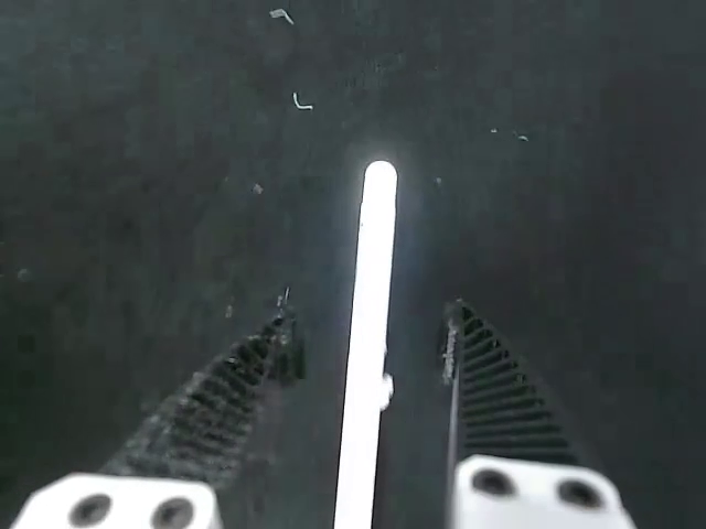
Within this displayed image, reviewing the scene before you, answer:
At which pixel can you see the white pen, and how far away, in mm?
(375, 241), 183 mm

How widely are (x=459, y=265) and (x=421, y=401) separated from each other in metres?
0.052

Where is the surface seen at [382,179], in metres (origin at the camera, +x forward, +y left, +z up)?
(0.184, -0.013, 0.029)

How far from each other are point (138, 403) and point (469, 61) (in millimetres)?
173

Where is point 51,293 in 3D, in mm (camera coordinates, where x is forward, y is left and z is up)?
(174, 102, -13)

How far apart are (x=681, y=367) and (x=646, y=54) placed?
0.397 ft

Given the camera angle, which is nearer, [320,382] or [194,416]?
[194,416]

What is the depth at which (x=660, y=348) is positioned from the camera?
190mm

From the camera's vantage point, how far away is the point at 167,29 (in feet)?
0.597

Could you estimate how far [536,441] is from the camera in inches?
3.47

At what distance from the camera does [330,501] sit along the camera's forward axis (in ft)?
0.590

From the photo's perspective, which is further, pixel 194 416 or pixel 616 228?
pixel 616 228

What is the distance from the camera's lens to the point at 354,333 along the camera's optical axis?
0.181 m

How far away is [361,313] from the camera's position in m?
0.181

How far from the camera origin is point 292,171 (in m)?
0.182

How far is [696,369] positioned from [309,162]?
0.166m

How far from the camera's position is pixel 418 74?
18.8cm
